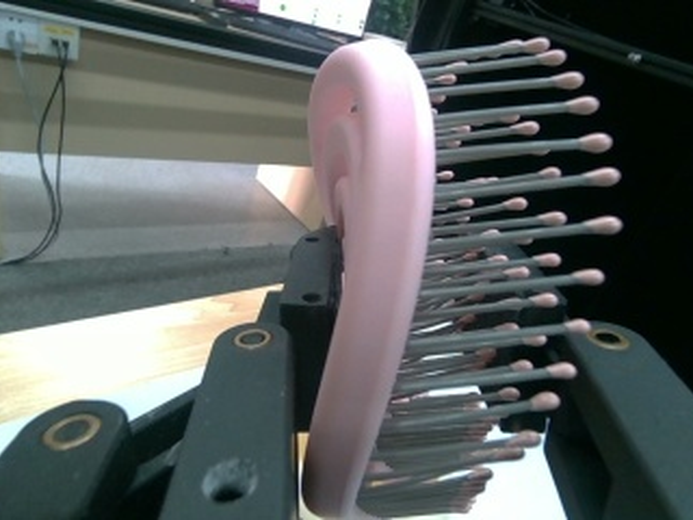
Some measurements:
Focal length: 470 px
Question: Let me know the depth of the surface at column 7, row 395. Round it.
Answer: 32 centimetres

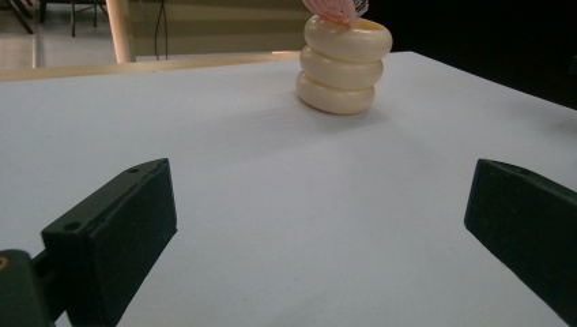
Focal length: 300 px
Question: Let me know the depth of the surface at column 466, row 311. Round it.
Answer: 18 centimetres

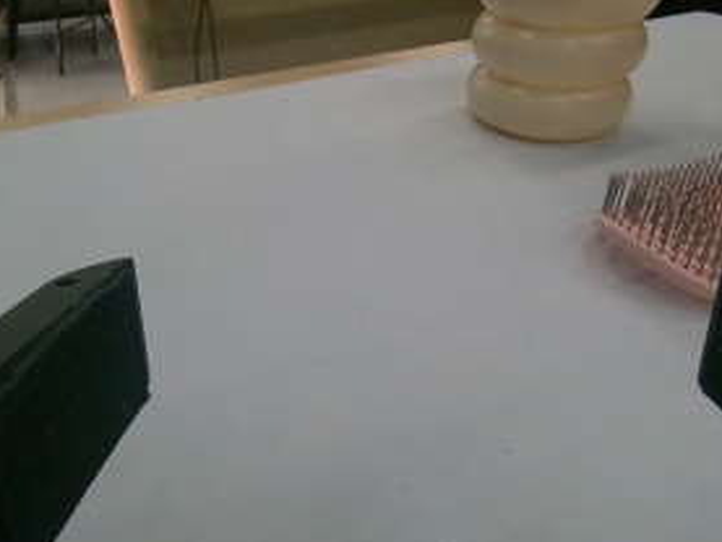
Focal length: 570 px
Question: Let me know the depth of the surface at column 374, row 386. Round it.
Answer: 19 centimetres

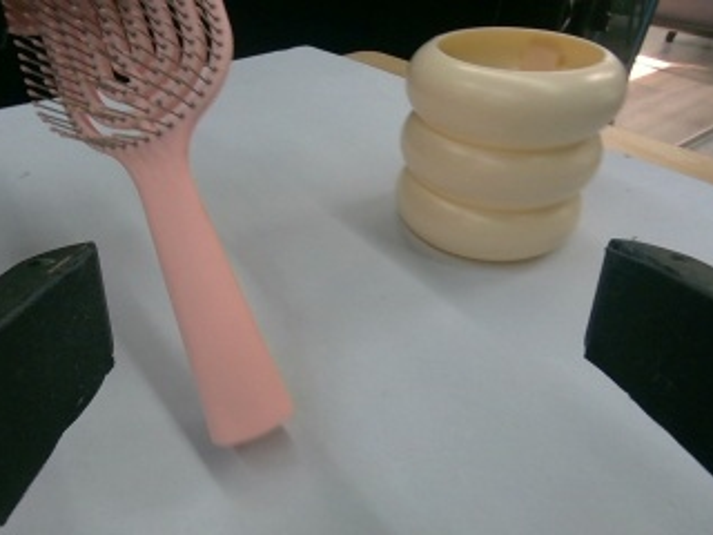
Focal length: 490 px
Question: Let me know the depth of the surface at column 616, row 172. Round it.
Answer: 36 centimetres

